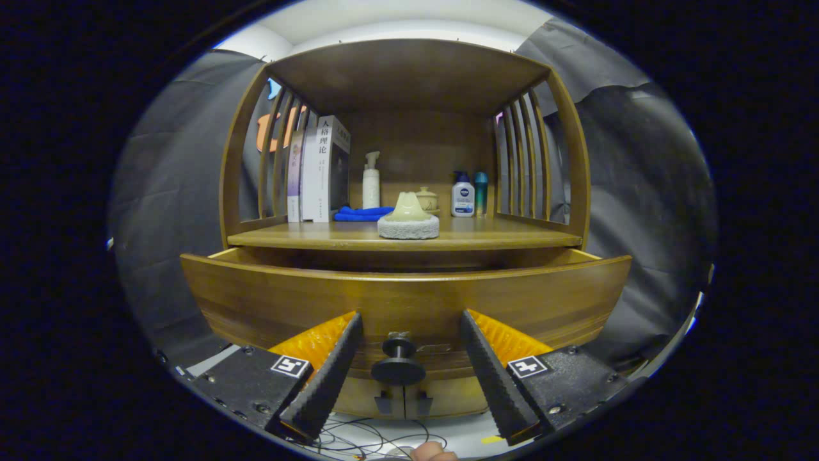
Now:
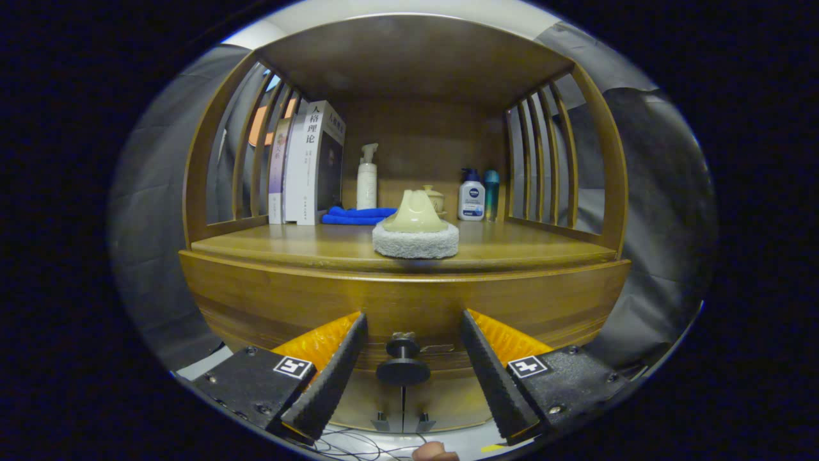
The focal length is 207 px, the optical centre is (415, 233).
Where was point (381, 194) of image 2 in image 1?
[383, 196]
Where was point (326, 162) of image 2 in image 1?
[336, 169]
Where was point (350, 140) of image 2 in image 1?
[355, 149]
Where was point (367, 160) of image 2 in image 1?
[370, 166]
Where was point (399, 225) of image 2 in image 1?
[395, 216]
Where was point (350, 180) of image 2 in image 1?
[356, 184]
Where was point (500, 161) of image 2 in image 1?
[488, 163]
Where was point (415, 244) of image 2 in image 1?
[406, 228]
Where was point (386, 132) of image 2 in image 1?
[386, 141]
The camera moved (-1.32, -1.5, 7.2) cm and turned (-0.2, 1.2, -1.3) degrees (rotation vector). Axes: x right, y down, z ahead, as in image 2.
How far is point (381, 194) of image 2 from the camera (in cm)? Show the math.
Match in image 1: (383, 196)
Lens distortion: small
With the camera's turn undone = (383, 196) rotated by (0.2, -1.2, 1.3) degrees = (379, 194)
Shift in x = 379 - 381 = -2 px, too small to triangulate
Depth: about 47.6 cm
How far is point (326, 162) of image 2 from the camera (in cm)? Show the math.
Match in image 1: (336, 169)
Lens distortion: too large to triangulate
Depth: about 35.5 cm
